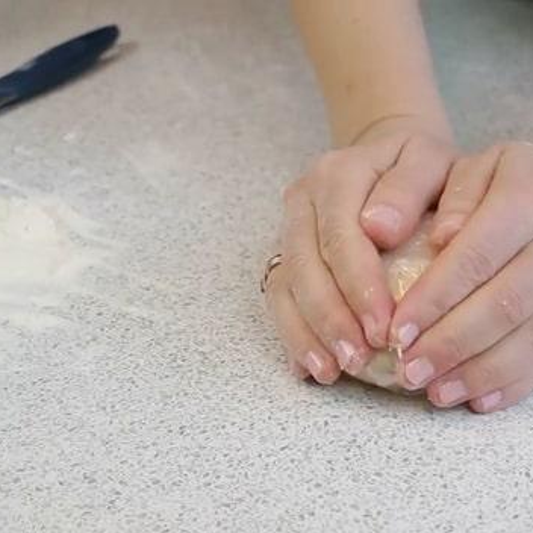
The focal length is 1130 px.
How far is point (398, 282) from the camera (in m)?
0.49
